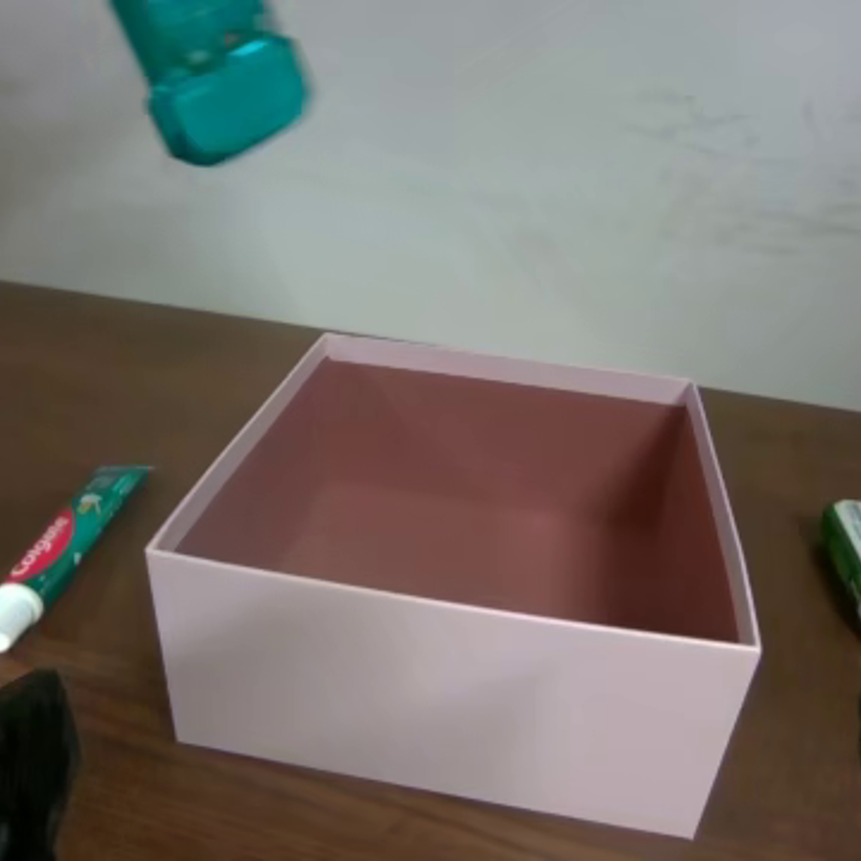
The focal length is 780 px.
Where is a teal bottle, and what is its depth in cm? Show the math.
Position in the image: (218, 58)
Opposite edges: (151, 87), (287, 40)
Size in the image = √((287 - 151)² + (87 - 40)²) = 144 px
Actual size ≈ 5.6 cm
Depth = focal length × actual size / size in the image = 780 × 5.6 / 144 = 30.3 cm
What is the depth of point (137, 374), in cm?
56.5
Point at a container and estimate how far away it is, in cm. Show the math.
Position in the image: (527, 680)
Opposite edges: (170, 517), (754, 621)
Size in the image = √((754 - 170)² + (621 - 517)²) = 593 px
Actual size ≈ 19.2 cm
Depth = focal length × actual size / size in the image = 780 × 19.2 / 593 = 25.3 cm
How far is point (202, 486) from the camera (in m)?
0.28
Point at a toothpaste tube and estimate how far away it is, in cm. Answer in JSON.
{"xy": [37, 582], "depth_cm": 33.8}
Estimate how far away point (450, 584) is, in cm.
38.0
